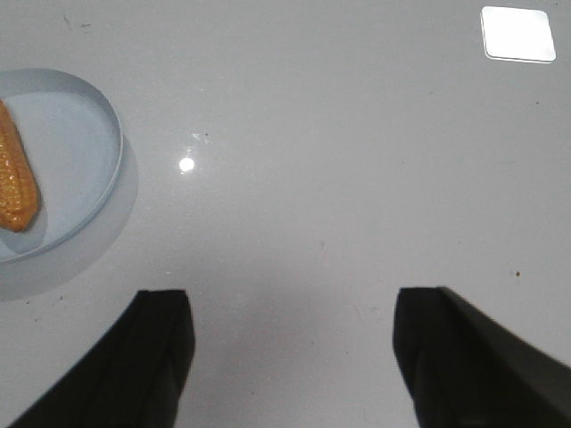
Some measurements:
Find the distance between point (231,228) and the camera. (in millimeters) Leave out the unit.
352

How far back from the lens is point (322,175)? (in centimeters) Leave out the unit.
37.5

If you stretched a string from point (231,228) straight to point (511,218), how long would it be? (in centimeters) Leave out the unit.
22.7

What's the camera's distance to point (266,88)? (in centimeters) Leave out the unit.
41.5

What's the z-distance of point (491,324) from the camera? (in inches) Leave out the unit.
3.5

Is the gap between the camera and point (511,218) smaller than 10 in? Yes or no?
No

